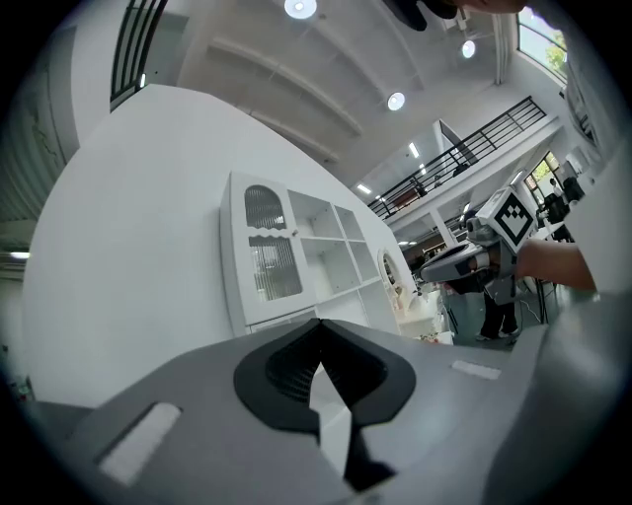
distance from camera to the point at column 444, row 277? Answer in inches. 7.0 inches
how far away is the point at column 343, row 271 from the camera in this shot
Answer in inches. 37.5 inches
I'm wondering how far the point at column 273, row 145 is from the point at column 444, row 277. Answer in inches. 66.2 inches
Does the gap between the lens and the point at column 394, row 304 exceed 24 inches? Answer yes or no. yes
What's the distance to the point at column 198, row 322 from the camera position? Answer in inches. 18.4 inches
